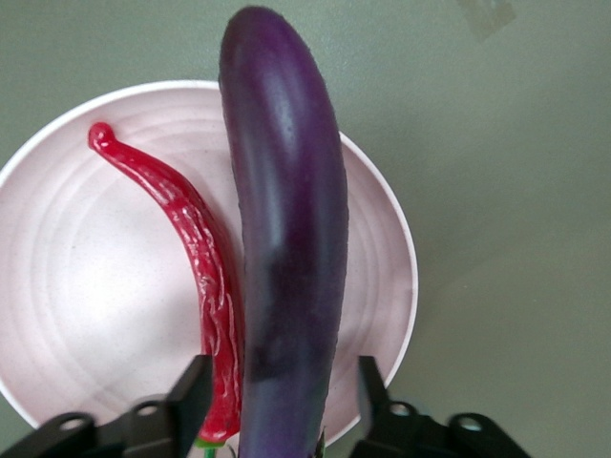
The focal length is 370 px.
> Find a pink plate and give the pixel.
<87, 287>
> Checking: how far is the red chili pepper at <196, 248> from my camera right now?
The red chili pepper at <196, 248> is at a depth of 0.166 metres.
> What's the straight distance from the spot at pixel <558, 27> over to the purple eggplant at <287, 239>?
From the spot at pixel <558, 27> to the purple eggplant at <287, 239> it is 0.179 metres.
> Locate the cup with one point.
No cup in view, so I can't say.
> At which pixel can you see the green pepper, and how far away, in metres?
No green pepper in view, so I can't say.
